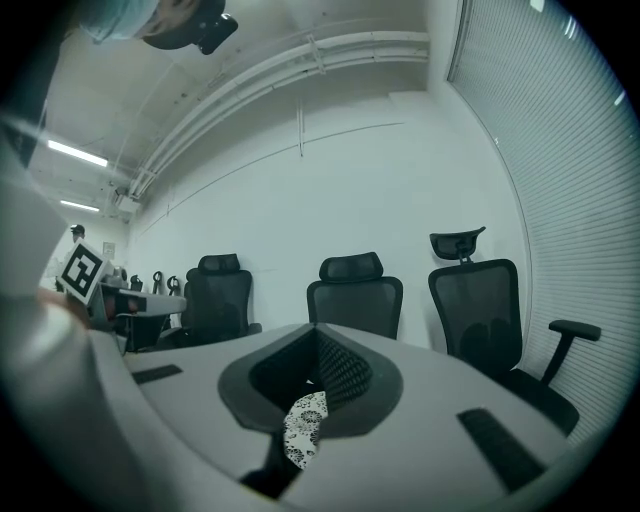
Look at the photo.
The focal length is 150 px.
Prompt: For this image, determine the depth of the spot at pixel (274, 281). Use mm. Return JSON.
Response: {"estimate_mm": 1098}

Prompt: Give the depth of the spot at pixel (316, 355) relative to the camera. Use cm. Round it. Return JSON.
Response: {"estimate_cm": 10}

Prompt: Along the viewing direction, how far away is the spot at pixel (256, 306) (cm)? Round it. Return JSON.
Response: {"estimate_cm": 113}

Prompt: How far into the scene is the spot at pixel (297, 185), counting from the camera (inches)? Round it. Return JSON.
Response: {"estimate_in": 44}

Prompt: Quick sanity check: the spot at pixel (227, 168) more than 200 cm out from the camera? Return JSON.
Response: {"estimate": false}

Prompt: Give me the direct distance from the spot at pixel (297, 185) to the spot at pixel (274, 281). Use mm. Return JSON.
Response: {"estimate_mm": 759}

